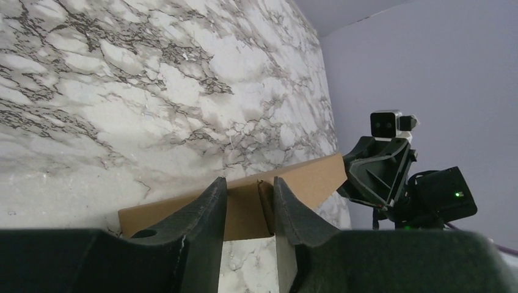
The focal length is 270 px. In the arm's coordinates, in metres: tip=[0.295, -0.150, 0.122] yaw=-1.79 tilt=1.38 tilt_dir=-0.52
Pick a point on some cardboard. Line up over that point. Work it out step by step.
Cardboard: at (313, 177)
Spot straight below the gripper: (248, 183)
Gap right in the image ≈ 0.074 m
Gap up in the image ≈ 0.017 m
Image right, in the arm's axes = (cos(yaw), sin(yaw)) = (cos(-1.79), sin(-1.79)) = (-0.217, -0.976)
Image up, in the arm's axes = (-sin(yaw), cos(yaw)) = (0.976, -0.217)
Move = gap right · image right + gap up · image up = 0.074 · (-0.217, -0.976) + 0.017 · (0.976, -0.217) = (0.001, -0.076) m
New position = tip + move = (0.295, -0.150) + (0.001, -0.076) = (0.296, -0.226) m
Distance to move = √(0.001² + (-0.076)²) = 0.076 m
Lined up to begin with (within 0.02 m)? 0.076 ≥ 0.02, so no
